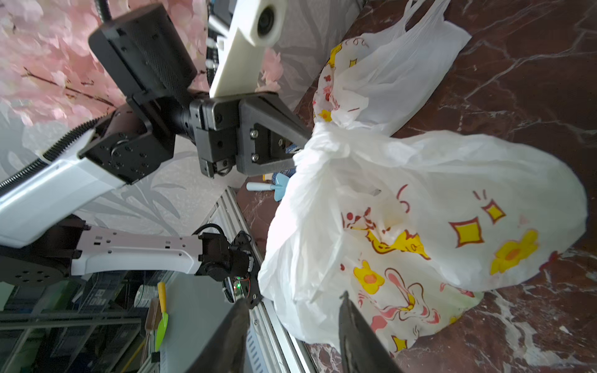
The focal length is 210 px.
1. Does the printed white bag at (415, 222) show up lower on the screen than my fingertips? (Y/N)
N.
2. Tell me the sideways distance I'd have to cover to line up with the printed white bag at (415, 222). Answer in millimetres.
92 to the right
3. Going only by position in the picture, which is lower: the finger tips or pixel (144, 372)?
Pixel (144, 372).
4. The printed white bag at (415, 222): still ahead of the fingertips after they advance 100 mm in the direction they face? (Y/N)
N.
